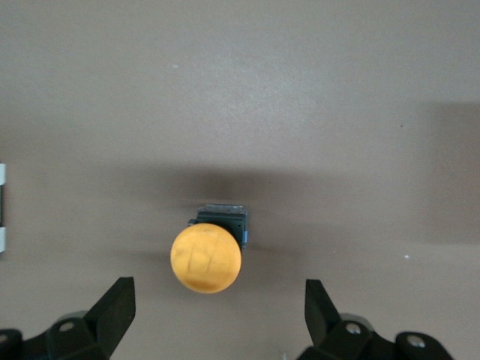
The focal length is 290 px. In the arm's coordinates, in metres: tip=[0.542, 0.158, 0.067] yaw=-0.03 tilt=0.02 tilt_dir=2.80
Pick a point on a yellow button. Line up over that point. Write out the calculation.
Yellow button: at (206, 257)
Where the gripper would land: (222, 286)
Gap right in the image ≈ -0.008 m
Gap up in the image ≈ 0.020 m
Image right, in the arm's axes = (cos(yaw), sin(yaw)) = (cos(-0.03), sin(-0.03)) = (1.000, -0.030)
Image up, in the arm's axes = (-sin(yaw), cos(yaw)) = (0.030, 1.000)
Move = gap right × image right + gap up × image up = -0.008 × (1.000, -0.030) + 0.020 × (0.030, 1.000) = (-0.007, 0.020) m
New position = tip + move = (0.542, 0.158) + (-0.007, 0.020) = (0.535, 0.178) m
Distance to move = √((-0.007)² + 0.020²) = 0.021 m
Lined up to begin with (within 0.02 m)? 0.021 ≥ 0.02, so no
